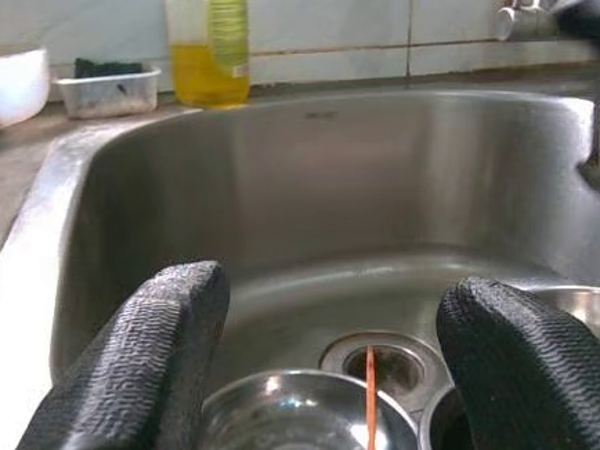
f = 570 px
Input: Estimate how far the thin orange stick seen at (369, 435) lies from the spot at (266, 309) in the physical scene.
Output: 198 mm
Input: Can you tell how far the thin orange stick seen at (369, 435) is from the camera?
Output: 384 mm
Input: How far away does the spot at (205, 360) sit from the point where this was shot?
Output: 84 mm
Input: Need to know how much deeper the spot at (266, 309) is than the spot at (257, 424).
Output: 144 mm
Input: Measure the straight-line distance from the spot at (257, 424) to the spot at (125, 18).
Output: 383 mm
